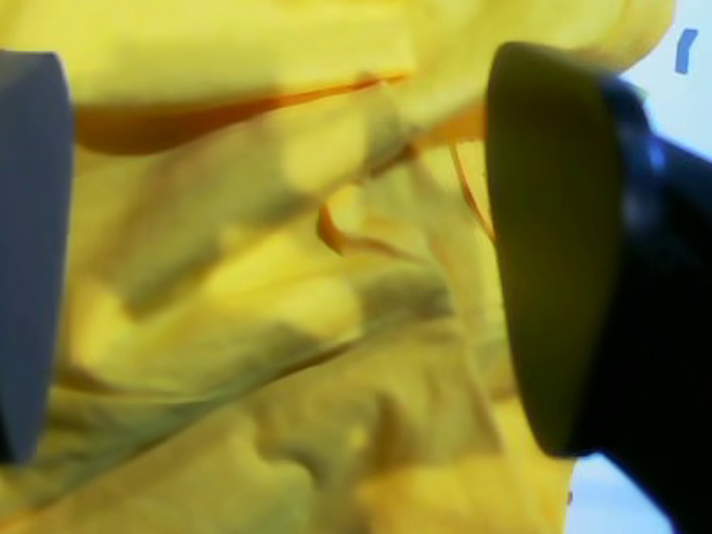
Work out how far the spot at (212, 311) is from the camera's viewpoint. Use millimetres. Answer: 230
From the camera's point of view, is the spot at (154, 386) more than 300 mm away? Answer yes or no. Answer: No.
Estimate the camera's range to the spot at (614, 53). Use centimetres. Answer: 27.6
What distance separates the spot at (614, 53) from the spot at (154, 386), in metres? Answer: 0.157
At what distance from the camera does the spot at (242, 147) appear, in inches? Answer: 9.2
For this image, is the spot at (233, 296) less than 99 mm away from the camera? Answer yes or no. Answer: No.
